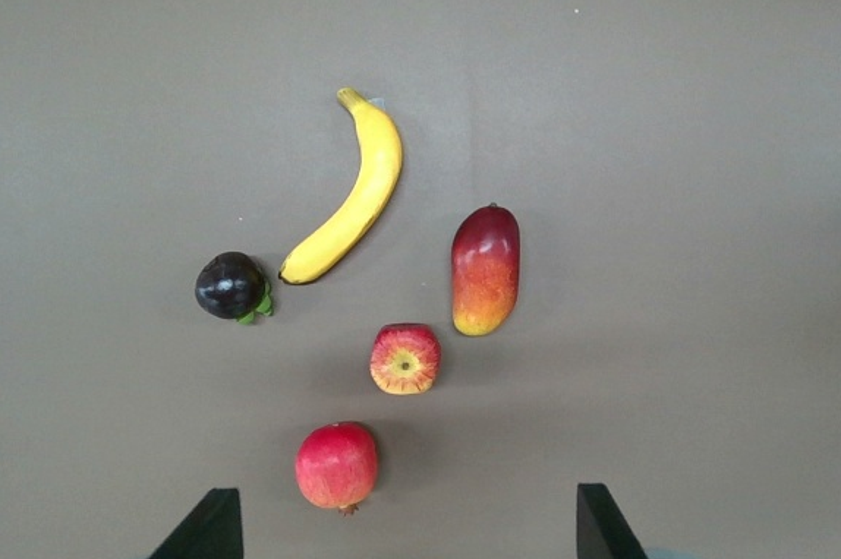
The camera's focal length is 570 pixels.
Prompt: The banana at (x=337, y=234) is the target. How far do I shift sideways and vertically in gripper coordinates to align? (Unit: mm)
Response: left by 92 millimetres; up by 76 millimetres

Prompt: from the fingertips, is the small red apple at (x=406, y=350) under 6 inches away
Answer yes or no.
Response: no

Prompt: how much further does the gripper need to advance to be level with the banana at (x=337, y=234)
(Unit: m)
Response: 0.366 metres

